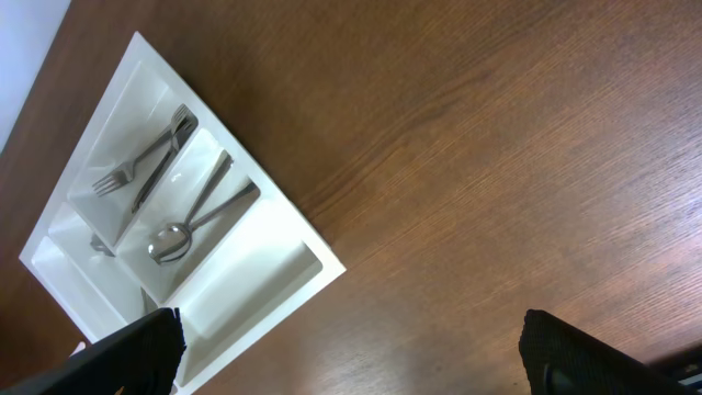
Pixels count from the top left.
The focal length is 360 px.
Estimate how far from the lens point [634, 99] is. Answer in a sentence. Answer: That's 29.3 centimetres.
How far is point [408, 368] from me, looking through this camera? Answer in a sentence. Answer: Point [408, 368] sits about 43.0 centimetres away.
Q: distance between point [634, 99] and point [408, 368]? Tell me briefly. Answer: 35.9 centimetres
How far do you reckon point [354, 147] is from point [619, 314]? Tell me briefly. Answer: Looks like 30.6 centimetres.
